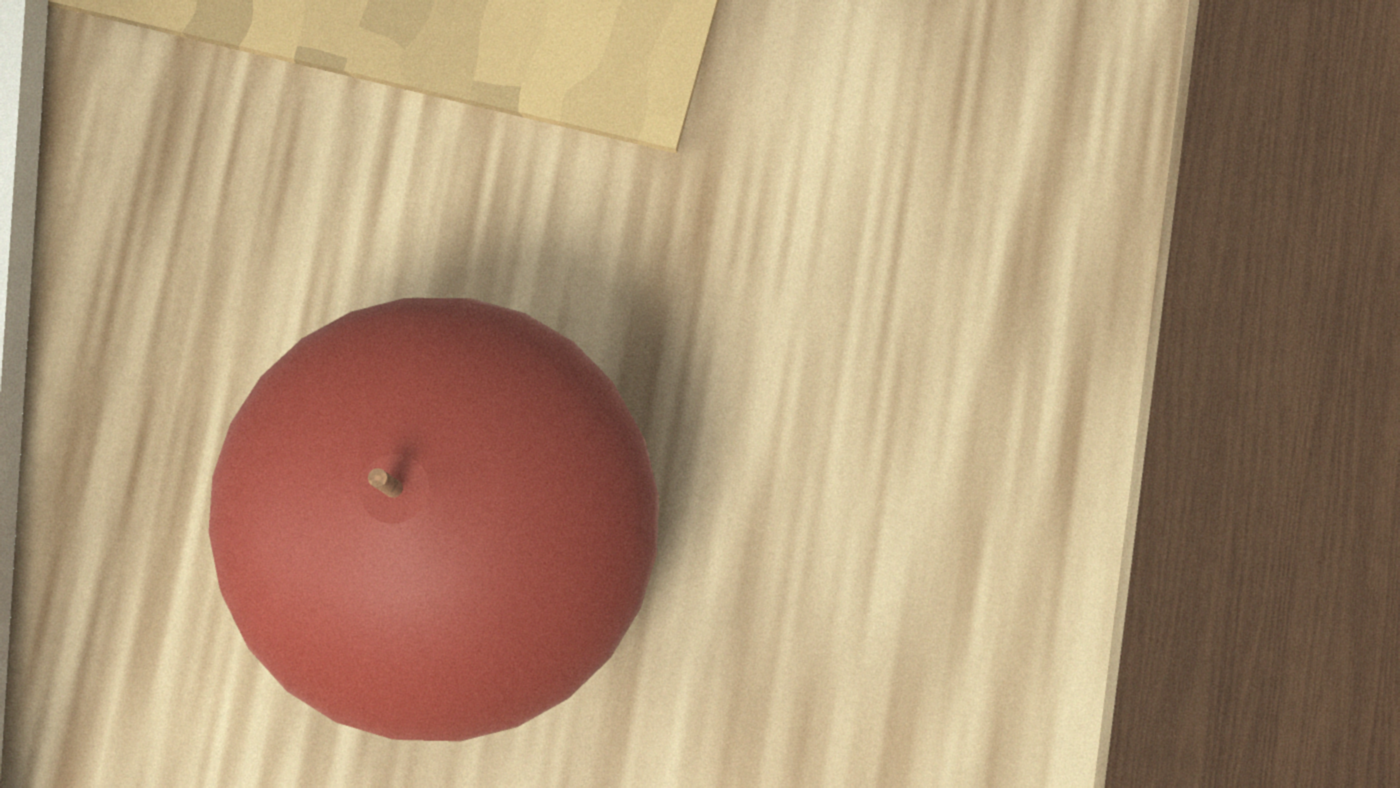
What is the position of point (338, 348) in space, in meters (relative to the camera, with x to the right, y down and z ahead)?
(-0.052, -0.007, 0.281)

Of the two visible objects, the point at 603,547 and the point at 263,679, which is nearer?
the point at 603,547

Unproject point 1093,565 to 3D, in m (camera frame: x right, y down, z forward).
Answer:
(0.065, 0.028, 0.323)

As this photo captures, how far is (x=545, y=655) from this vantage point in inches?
10.93

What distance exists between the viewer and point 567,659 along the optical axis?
281 mm

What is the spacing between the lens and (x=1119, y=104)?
33.7 centimetres

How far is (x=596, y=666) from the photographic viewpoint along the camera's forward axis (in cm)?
29.2

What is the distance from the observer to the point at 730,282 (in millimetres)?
335

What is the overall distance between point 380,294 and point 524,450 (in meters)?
0.077

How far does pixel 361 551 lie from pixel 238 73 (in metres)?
0.118

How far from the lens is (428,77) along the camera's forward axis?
34.3cm

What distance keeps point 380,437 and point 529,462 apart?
21 mm

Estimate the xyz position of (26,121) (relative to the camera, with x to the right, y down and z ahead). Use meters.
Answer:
(-0.117, -0.047, 0.339)

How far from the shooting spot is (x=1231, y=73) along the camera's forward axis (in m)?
1.313

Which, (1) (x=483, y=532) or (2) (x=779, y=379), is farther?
(2) (x=779, y=379)

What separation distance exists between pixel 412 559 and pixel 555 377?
0.034 m

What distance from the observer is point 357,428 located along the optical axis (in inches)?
10.69

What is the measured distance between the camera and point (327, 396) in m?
0.275

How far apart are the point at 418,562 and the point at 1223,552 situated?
1.057 meters

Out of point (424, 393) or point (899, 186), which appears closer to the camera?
point (424, 393)

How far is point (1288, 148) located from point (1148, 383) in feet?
3.395
